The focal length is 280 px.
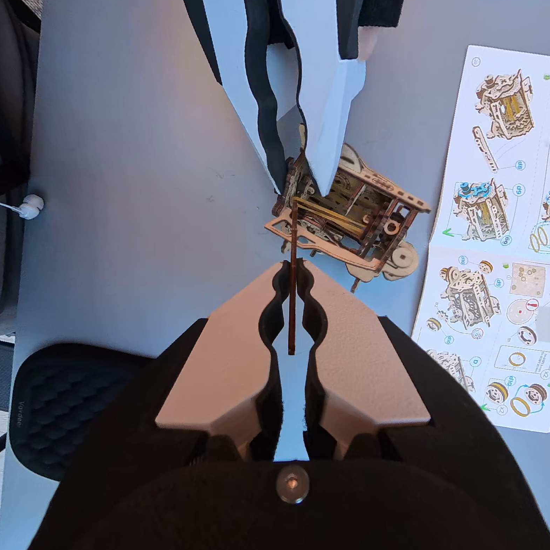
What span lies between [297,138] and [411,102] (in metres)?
0.10

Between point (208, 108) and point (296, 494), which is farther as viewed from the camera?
point (208, 108)

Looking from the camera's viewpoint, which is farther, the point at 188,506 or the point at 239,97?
the point at 239,97

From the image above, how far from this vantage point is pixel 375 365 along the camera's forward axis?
7.5 centimetres

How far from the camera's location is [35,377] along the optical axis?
0.25 metres

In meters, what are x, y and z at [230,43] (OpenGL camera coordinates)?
(-0.020, 0.111, -0.144)

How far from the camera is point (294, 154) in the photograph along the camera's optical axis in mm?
236

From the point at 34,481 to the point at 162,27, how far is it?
1.378 ft

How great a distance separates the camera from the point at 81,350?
0.843ft

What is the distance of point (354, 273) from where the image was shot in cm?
18.5

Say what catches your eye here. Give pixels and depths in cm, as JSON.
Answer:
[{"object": "white earbud", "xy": [31, 205], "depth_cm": 24.6}, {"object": "wooden model", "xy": [361, 213], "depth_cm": 17.6}, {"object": "thin dark wooden stick", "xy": [292, 308], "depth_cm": 14.6}, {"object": "open instruction booklet", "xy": [525, 224], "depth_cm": 21.6}]

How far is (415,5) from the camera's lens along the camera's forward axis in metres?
0.22

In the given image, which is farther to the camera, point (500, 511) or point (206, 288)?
point (206, 288)

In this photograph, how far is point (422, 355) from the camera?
77 mm

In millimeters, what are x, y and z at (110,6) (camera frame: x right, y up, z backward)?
(-126, 207, -241)

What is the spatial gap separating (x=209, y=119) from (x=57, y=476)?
335 millimetres

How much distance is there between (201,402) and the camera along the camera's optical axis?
69mm

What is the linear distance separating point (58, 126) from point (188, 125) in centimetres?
10.7
